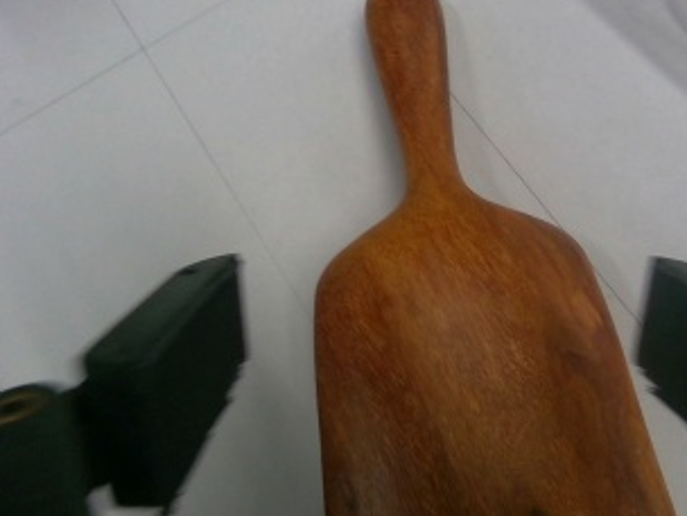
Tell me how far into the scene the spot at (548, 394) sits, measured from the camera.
Approximately 11.5 centimetres.

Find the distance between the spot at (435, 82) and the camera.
About 16.9 centimetres.

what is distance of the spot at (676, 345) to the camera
It's about 8.0 centimetres away.

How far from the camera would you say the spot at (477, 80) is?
About 19.0 centimetres from the camera.

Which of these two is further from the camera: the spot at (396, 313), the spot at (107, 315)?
I think the spot at (107, 315).

